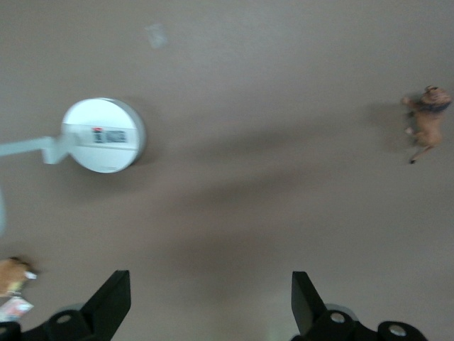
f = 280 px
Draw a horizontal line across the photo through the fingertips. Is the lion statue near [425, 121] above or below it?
above

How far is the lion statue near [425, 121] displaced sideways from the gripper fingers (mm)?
320 millimeters right

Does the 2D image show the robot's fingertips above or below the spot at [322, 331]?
above

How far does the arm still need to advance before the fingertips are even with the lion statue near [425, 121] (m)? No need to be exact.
about 0.28 meters

